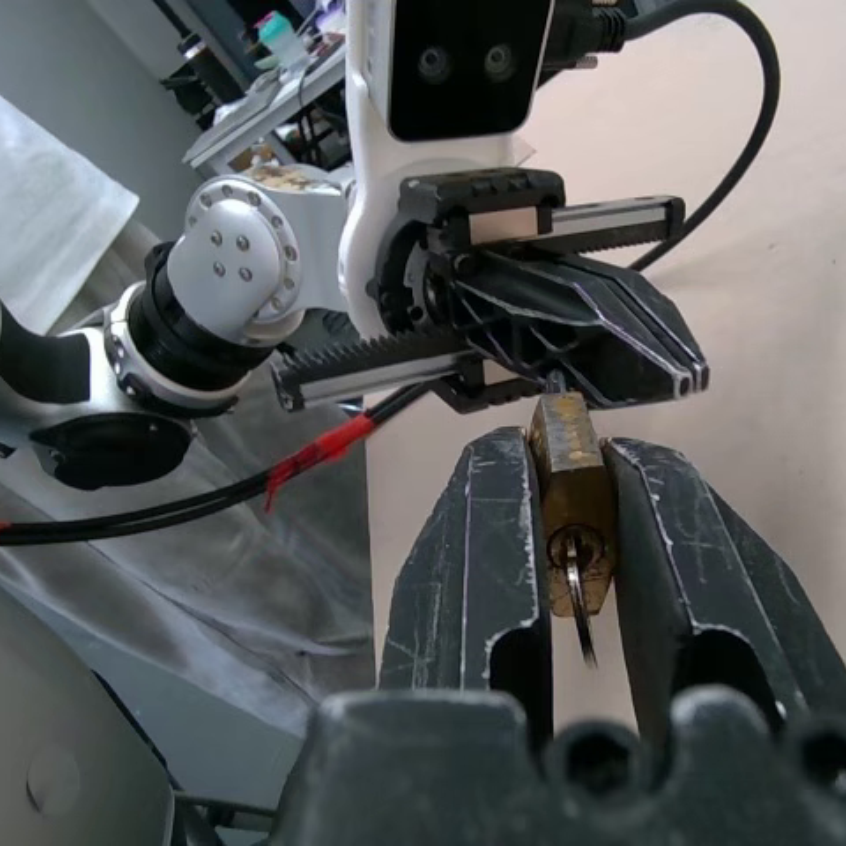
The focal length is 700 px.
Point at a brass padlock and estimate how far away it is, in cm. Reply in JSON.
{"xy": [568, 487], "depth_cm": 8.8}
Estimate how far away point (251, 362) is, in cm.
30.8
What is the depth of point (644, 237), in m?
0.195
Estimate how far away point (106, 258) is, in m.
0.647
